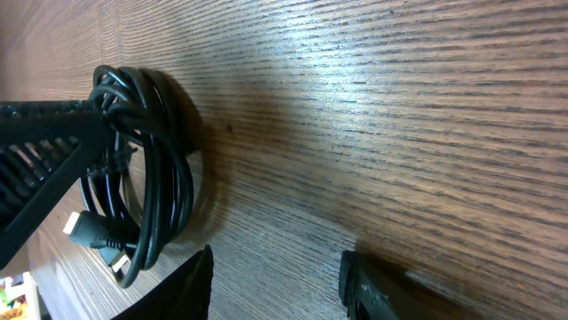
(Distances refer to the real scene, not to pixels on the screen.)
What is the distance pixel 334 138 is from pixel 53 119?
117 millimetres

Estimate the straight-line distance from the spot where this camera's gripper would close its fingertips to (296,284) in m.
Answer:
0.03

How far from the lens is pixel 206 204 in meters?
0.15

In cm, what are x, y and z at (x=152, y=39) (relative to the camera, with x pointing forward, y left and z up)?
(16.9, 7.6, 7.1)

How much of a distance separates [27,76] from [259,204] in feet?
1.68

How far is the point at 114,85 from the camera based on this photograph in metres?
0.15

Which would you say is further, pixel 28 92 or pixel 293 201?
pixel 28 92

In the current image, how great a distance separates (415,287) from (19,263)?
0.95 metres

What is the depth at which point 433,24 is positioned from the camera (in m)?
0.07

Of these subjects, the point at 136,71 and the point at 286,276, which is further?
the point at 136,71

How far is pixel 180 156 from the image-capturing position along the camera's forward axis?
13.6 cm

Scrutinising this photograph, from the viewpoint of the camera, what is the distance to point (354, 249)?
0.315 feet

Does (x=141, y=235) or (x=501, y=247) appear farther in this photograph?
(x=141, y=235)

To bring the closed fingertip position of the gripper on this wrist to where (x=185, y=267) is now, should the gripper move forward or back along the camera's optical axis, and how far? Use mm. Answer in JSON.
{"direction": "back", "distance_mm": 18}

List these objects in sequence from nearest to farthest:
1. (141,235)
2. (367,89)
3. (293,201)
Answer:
(367,89) → (293,201) → (141,235)

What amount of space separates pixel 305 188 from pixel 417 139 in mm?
43

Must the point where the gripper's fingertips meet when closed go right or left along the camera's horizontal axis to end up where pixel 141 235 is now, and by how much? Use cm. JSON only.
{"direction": "left", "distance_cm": 6.8}

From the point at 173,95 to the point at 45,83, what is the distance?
1.051 ft

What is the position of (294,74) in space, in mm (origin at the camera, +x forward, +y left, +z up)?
(104, -5, 31)

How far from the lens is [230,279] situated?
0.14 meters

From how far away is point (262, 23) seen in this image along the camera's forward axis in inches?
4.36

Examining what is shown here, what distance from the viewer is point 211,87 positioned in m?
0.14

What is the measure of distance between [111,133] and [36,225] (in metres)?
0.05

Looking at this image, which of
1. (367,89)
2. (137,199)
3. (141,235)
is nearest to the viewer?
(367,89)

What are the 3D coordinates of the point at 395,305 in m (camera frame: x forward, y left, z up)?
(0.061, -0.024, -0.031)

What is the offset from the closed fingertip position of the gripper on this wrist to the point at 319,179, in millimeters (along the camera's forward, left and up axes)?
(7, -14, 28)

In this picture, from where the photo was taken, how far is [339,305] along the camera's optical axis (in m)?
0.10
